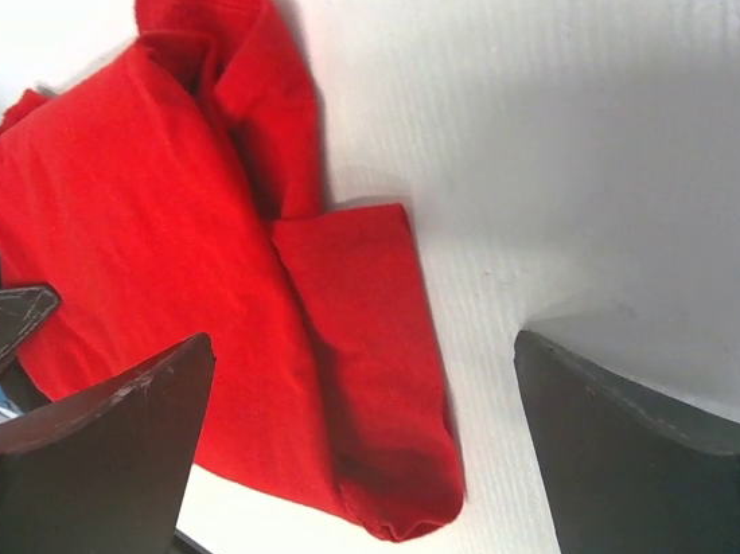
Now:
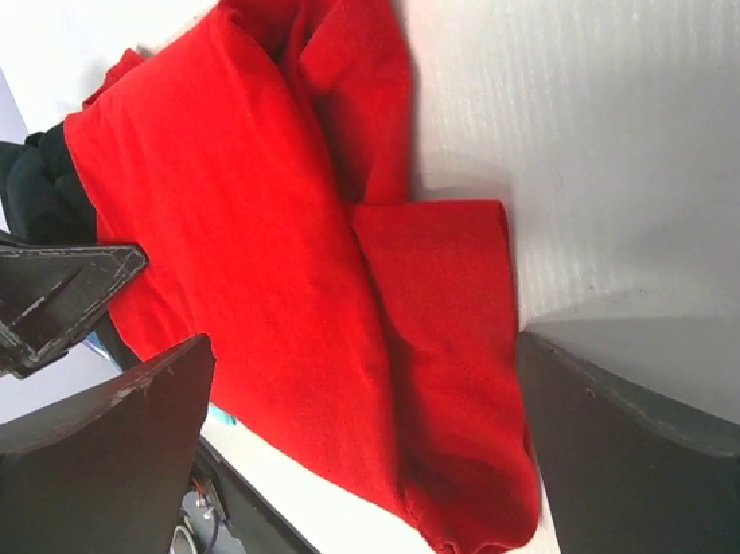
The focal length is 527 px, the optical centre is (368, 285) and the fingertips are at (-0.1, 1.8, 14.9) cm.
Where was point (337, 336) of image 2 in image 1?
[264, 347]
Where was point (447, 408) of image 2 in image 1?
[373, 403]
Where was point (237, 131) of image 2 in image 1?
[156, 160]
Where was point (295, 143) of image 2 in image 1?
[213, 167]
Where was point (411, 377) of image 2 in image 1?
[337, 378]
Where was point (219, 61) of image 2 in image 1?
[137, 95]
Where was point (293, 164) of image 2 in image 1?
[214, 188]
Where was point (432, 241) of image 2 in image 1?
[346, 247]
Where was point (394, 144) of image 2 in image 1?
[306, 163]
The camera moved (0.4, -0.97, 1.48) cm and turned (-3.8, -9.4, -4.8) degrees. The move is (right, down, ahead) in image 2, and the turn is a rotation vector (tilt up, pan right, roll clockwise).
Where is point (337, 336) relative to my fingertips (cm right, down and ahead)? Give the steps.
Same point in image 1: (264, 347)
Lens distortion: small
Corrected for the turn = (264, 347) rotated by (3.8, 9.4, 4.8) degrees = (349, 306)
Disparity in y = 306 - 336 = -30 px
Pixels from centre = 306 - 285 = 21 px
Depth = (focal length * move down - pixels from centre * move ahead) / disparity = (527 * (-0.97) - 21 * 1.48) / (-30) = (-511.19 - 31.08) / (-30) = -542.27 / (-30) = 18.1 cm
Right of the camera = (x - centre x) * depth / focal length = (337 - 368) * 18.1 / 527 = -1.1 cm
Down from the camera = (y - centre y) * depth / focal length = (336 - 285) * 18.1 / 527 = 1.8 cm
Offset = (right, down, depth) - fingertips = (-1.1, 1.8, 18.1) - (-0.1, 1.8, 14.9) = (-1.0, 0.0, 3.2) cm
If I closed now, would that point be between the fingertips? no
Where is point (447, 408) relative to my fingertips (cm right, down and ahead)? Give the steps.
Same point in image 1: (373, 403)
Lens distortion: small
Corrected for the turn = (373, 403) rotated by (3.8, 9.4, 4.8) degrees = (451, 372)
Disparity in y = 372 - 408 = -36 px
Pixels from centre = 372 - 285 = 87 px
Depth = (focal length * move down - pixels from centre * move ahead) / disparity = (527 * (-0.97) - 87 * 1.48) / (-36) = (-511.19 - 128.76) / (-36) = -639.95 / (-36) = 17.8 cm
Right of the camera = (x - centre x) * depth / focal length = (447 - 368) * 17.8 / 527 = 2.7 cm
Down from the camera = (y - centre y) * depth / focal length = (408 - 285) * 17.8 / 527 = 4.2 cm
Offset = (right, down, depth) - fingertips = (2.7, 4.2, 17.8) - (-0.1, 1.8, 14.9) = (2.8, 2.4, 2.9) cm
If I closed now, would that point be between the fingertips? no
